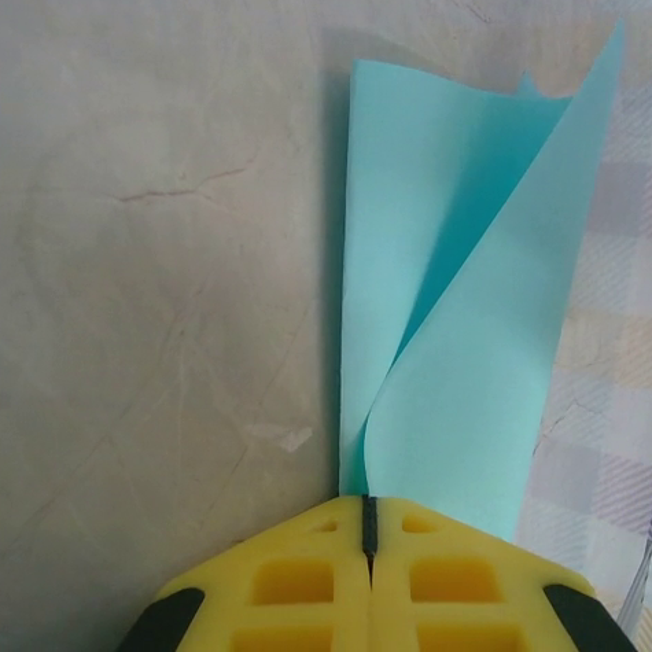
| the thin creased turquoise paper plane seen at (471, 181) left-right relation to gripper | right |
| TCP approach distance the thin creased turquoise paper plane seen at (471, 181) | 1.6 in |
